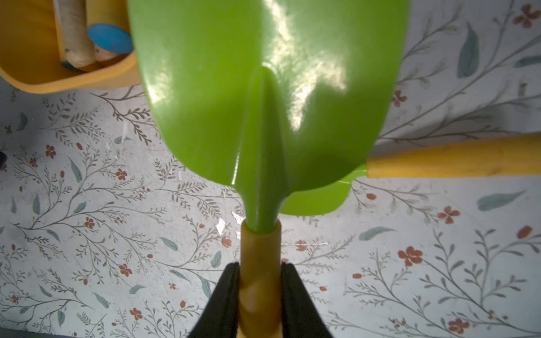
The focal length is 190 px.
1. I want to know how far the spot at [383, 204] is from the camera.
About 0.178 metres from the camera.
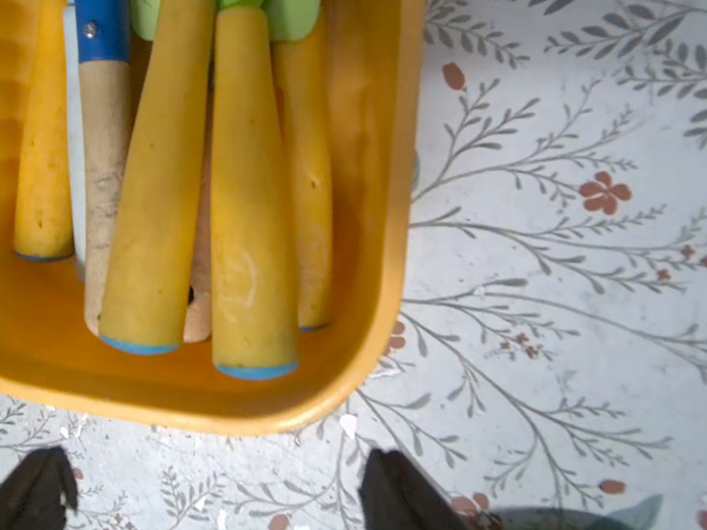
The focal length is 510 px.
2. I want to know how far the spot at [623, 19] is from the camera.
About 0.197 metres from the camera.
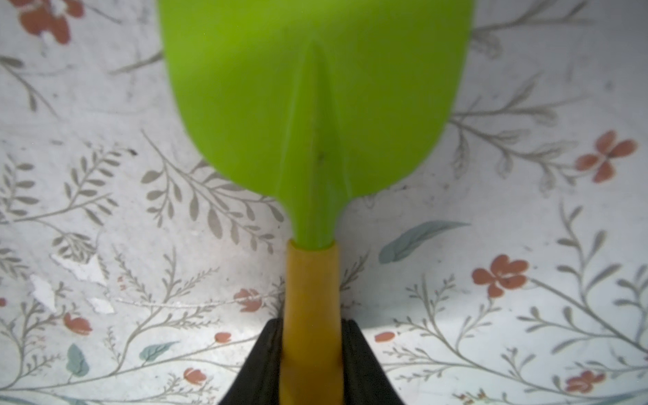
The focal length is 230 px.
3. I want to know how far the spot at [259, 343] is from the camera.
About 0.075 metres from the camera.
